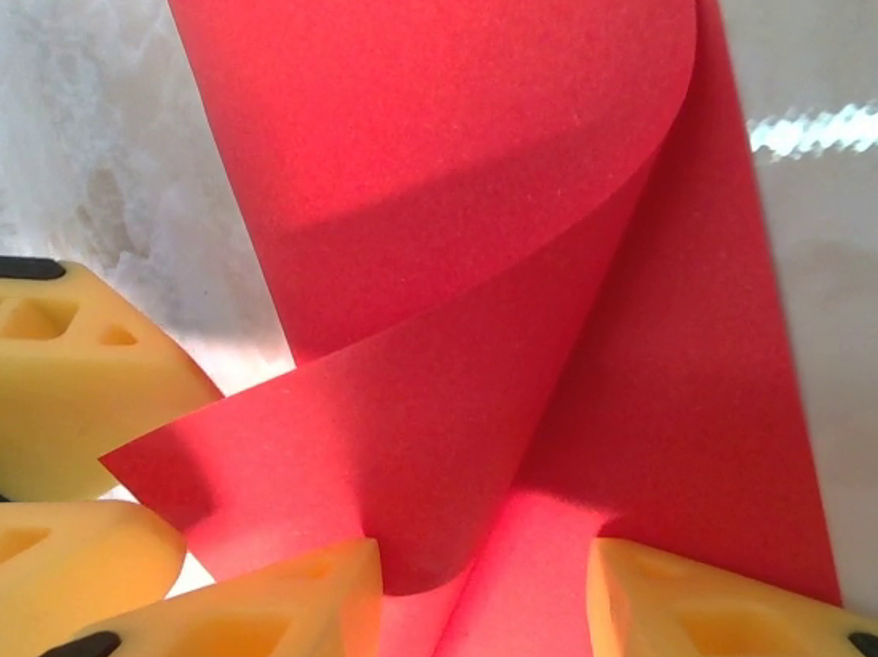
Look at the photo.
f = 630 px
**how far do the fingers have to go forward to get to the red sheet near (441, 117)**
1.5 cm.

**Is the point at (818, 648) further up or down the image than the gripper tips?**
Down.

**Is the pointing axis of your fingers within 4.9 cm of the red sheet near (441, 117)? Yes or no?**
No.

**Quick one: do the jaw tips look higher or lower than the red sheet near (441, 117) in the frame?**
Lower.

